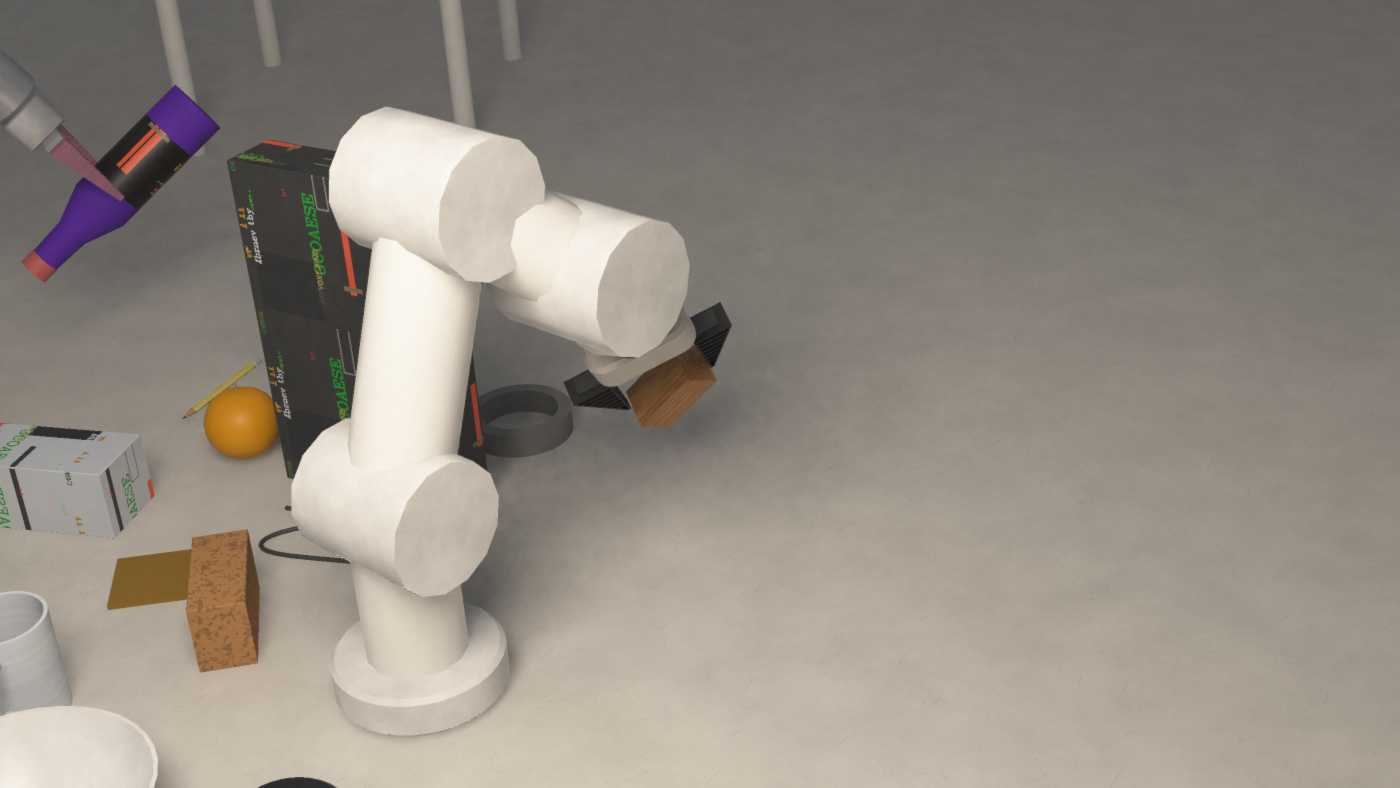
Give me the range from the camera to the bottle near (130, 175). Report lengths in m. Roughly 1.73 metres
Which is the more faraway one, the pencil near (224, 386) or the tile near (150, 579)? The pencil
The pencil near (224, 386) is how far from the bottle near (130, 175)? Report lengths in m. Roughly 0.23 metres
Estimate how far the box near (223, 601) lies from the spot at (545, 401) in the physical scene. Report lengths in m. Roughly 0.44 metres
